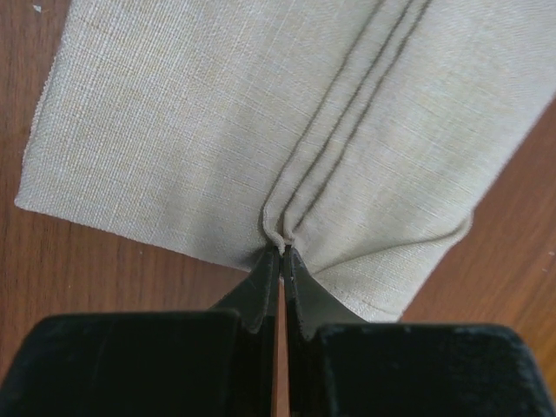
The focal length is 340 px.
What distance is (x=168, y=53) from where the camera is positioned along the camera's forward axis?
0.113 m

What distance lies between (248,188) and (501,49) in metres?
0.113

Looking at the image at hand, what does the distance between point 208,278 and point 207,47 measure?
9.6cm

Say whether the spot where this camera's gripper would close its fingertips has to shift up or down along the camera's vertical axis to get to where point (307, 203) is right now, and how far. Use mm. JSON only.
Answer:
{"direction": "up", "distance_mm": 22}

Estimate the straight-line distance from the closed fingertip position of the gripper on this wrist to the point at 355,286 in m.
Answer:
0.037

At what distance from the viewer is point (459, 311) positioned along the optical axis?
7.98 inches

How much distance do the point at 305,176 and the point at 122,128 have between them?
7.0cm

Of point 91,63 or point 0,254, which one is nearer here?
point 91,63

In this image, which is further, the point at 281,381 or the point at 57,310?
the point at 57,310

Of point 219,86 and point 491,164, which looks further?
point 491,164

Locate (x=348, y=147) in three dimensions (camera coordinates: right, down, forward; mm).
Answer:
(26, -27, 137)

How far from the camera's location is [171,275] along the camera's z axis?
0.498 ft

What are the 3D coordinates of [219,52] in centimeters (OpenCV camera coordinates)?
(-2.2, -5.5, 11.6)

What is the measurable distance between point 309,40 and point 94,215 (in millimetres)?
102

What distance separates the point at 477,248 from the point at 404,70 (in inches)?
4.32

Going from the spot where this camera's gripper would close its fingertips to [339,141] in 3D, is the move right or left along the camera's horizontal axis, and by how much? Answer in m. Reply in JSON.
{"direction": "right", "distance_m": 0.023}

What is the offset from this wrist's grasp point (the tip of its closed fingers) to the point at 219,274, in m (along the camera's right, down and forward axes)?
(-0.029, 0.010, 0.007)

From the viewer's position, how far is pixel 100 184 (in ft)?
0.404

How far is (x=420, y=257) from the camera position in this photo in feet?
0.502

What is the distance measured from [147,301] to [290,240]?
71 mm

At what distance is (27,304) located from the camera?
0.143 m

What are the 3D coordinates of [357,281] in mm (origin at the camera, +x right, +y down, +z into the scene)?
(33, 30, 154)

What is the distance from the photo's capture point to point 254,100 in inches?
4.92

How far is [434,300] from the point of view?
19.4 cm

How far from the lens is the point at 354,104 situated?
0.132 m
